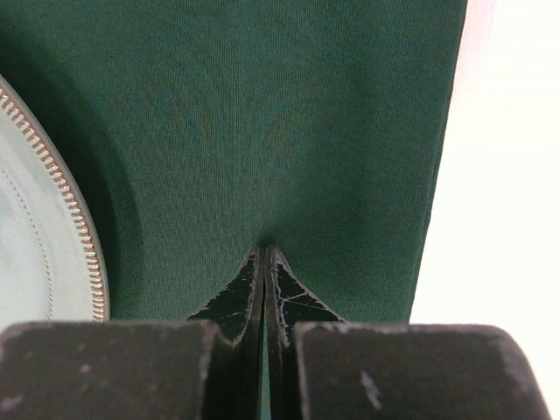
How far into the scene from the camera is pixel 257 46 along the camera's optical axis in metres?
0.120

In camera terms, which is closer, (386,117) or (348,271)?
(386,117)

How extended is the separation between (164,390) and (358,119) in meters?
0.112

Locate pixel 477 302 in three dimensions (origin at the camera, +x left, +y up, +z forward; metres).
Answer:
(-0.078, -0.036, 0.151)

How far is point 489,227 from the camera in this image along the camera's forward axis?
140 millimetres

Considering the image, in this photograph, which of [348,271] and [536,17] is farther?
[348,271]

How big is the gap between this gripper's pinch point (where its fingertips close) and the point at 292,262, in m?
0.012

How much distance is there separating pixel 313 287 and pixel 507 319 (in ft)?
0.258

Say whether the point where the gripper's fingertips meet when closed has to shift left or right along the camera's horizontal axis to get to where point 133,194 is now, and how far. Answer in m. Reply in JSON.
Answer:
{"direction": "left", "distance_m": 0.050}

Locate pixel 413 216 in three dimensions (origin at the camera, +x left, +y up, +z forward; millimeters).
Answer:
(-48, -2, 139)

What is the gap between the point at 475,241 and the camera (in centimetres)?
14.2

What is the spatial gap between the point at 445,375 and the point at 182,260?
0.431ft

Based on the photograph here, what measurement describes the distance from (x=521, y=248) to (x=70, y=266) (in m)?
0.174

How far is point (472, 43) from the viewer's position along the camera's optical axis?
119 mm

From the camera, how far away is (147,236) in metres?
0.148

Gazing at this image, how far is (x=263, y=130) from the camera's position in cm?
13.0

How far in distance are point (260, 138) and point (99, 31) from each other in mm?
63

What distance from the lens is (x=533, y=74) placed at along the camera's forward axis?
0.121m

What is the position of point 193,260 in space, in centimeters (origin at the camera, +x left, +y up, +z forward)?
(3.5, -2.0, 15.1)

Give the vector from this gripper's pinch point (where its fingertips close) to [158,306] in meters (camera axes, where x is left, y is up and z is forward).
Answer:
(0.046, -0.024, 0.011)

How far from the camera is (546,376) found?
16.1 centimetres

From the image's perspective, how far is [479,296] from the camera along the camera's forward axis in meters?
0.150

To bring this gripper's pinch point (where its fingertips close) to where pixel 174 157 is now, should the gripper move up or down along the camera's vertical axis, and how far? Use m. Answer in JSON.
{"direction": "up", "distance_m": 0.036}

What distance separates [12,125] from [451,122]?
5.93 inches

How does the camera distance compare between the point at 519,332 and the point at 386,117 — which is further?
the point at 519,332
